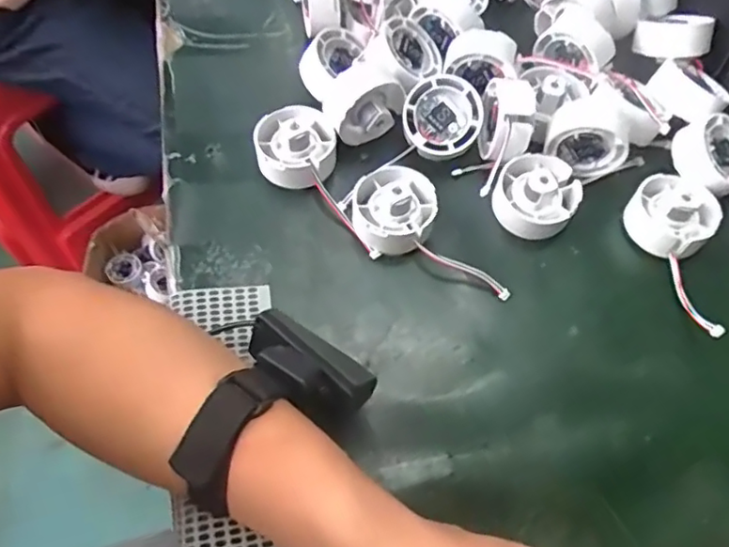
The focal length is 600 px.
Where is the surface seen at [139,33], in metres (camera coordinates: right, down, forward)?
(-0.261, -0.279, 0.692)

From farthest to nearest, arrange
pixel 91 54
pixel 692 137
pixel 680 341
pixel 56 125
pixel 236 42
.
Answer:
1. pixel 56 125
2. pixel 91 54
3. pixel 236 42
4. pixel 692 137
5. pixel 680 341

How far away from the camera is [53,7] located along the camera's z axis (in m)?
0.762

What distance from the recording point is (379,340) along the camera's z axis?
37.2 cm

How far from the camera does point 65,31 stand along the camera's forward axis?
2.450 feet

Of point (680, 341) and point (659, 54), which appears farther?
point (659, 54)

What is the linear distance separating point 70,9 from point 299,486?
747mm

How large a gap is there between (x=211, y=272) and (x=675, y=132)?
33.9 centimetres

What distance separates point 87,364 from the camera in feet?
0.971

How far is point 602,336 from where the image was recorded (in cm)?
37.7

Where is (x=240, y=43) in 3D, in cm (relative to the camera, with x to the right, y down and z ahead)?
(-9.8, -18.3, 47.5)

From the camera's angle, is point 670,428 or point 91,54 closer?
point 670,428

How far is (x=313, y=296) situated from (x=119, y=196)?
0.850 metres

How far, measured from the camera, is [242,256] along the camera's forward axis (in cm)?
39.0

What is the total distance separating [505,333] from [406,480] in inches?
4.38

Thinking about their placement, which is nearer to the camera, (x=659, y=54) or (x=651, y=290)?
(x=651, y=290)

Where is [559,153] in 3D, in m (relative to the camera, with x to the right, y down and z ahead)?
(0.136, -0.083, 0.415)

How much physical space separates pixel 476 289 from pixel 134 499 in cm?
104.6

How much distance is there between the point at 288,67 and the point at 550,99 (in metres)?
0.219

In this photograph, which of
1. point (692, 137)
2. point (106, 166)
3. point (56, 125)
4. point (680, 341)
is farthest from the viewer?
point (106, 166)

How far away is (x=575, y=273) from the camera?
1.299ft

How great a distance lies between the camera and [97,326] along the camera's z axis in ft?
0.978

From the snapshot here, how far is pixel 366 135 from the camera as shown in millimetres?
432
